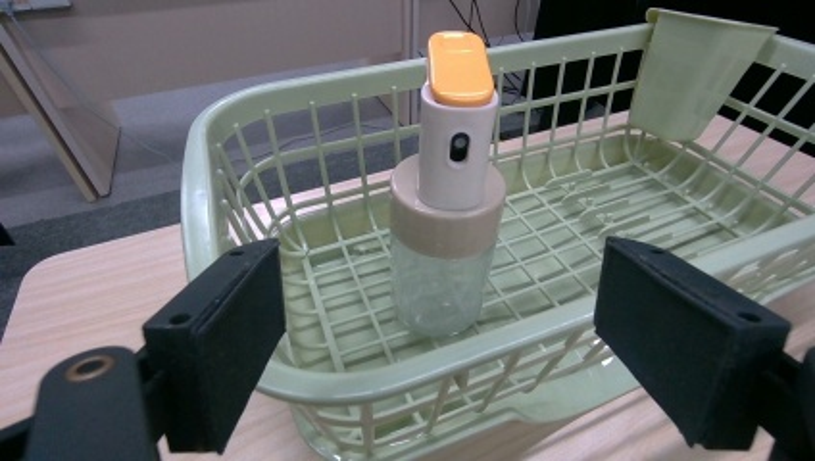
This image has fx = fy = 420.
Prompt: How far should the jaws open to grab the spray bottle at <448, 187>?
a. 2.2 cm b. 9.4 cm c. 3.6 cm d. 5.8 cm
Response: d

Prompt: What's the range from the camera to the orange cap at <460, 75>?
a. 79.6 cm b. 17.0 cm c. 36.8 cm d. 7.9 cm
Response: b

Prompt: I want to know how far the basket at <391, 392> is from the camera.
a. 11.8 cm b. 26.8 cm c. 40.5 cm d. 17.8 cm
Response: a

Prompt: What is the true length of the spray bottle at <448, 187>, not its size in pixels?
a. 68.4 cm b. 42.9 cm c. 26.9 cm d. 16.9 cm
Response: d

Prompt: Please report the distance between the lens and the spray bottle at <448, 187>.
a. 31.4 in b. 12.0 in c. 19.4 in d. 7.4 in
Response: d

